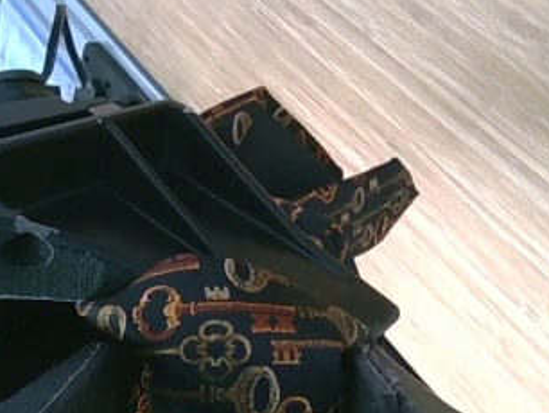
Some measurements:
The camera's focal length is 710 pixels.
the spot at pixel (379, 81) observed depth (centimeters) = 38.3
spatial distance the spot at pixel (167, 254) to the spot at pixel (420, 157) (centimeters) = 23.8
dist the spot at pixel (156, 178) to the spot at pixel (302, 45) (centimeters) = 27.6
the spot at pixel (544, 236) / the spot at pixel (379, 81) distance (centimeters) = 12.0
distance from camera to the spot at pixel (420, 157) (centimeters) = 36.8
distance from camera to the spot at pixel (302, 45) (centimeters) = 42.3
